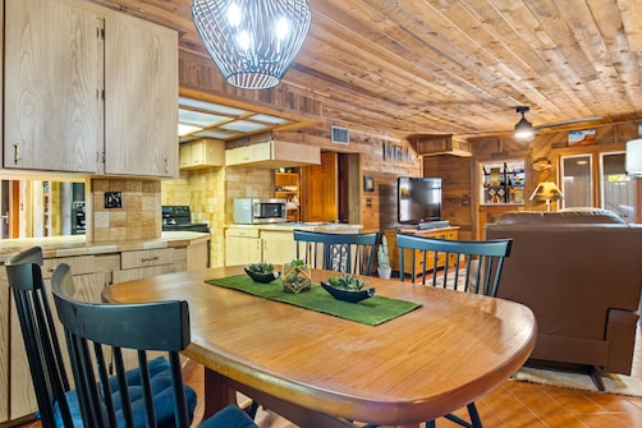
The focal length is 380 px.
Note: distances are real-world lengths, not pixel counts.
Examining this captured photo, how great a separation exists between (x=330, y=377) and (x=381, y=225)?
5868mm

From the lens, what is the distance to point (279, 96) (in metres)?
3.75

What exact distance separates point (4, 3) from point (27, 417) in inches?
88.8

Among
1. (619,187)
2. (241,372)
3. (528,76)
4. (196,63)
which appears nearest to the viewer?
(241,372)

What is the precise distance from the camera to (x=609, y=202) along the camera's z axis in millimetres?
6342

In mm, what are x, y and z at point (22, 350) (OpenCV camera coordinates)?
(-1590, 727, 2001)

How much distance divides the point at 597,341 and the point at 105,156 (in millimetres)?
3350

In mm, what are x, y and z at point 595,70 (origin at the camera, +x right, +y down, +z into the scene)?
(2642, -1385, 3796)

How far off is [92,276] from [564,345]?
2.99 m

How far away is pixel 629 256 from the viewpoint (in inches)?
91.7

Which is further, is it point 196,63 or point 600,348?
point 196,63

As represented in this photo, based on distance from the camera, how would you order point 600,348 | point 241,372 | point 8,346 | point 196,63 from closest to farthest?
point 241,372, point 8,346, point 600,348, point 196,63

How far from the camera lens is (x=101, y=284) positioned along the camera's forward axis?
2.30 m

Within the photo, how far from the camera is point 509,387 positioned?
2518mm

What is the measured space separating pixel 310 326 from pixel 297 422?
37 centimetres

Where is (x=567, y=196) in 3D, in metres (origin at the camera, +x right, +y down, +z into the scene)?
(4.18, -0.31, 6.70)

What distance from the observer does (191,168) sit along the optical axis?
17.4ft

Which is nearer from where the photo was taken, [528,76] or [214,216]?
[528,76]

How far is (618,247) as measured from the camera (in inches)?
92.2

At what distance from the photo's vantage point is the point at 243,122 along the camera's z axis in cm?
415

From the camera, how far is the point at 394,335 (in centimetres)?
103

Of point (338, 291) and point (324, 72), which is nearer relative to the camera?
point (338, 291)

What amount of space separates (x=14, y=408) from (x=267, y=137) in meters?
3.55
